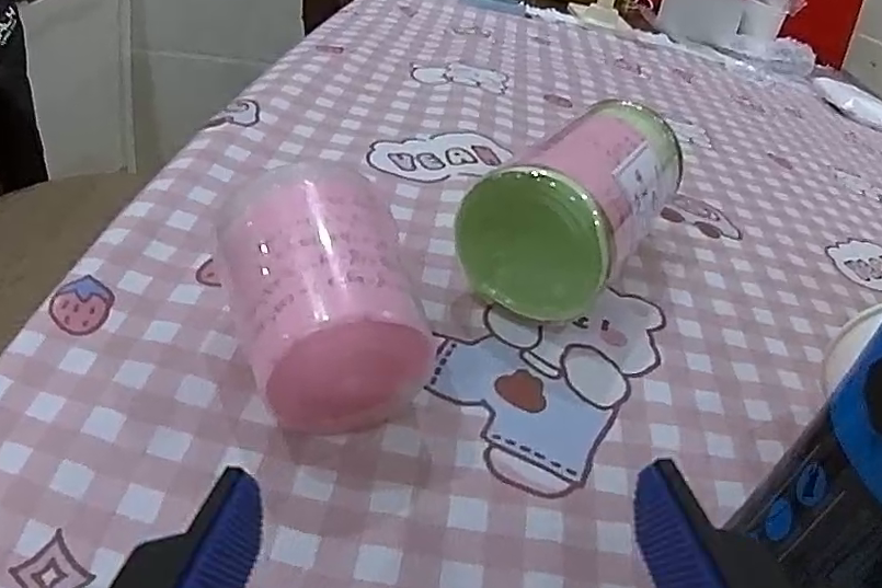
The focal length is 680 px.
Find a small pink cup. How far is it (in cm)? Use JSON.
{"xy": [327, 313], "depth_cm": 18.7}
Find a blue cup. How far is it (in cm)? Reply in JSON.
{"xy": [856, 520], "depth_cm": 12.4}
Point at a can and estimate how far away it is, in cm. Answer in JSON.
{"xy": [551, 225], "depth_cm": 25.2}
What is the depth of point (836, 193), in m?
0.494
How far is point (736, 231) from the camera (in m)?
0.392
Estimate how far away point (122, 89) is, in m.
1.402
